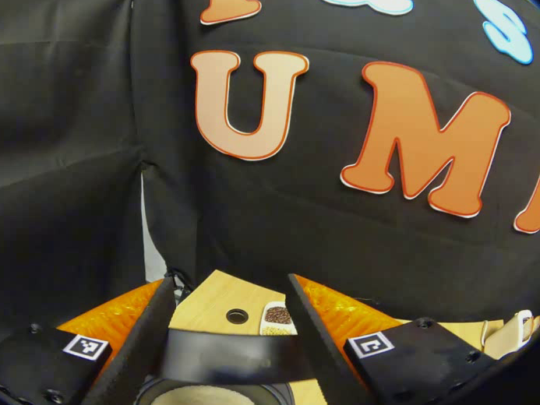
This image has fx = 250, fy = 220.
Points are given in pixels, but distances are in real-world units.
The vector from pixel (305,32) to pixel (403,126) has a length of 313 mm.
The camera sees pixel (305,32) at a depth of 424 mm.
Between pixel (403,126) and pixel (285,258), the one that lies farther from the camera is pixel (285,258).
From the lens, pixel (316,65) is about 448 mm away.
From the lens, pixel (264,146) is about 572 mm away.
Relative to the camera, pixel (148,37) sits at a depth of 549 mm.
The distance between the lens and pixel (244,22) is 458 mm.
